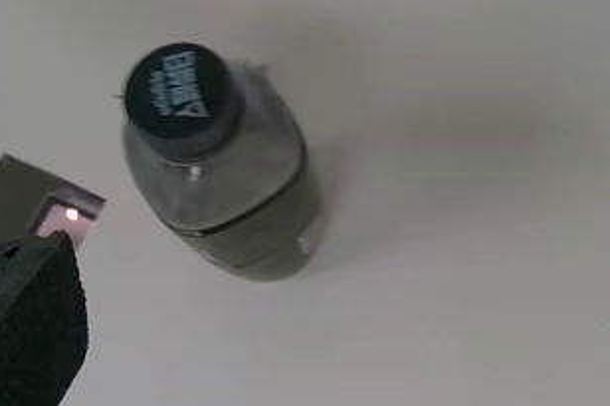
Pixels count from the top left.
What's the distance from my viewpoint to the round cap seen at x=181, y=100? Answer in centimetres. Answer: 26.5 centimeters
I'm about to grab the round cap seen at x=181, y=100. How wide is it? Answer in centimetres. Answer: 4.1 centimeters
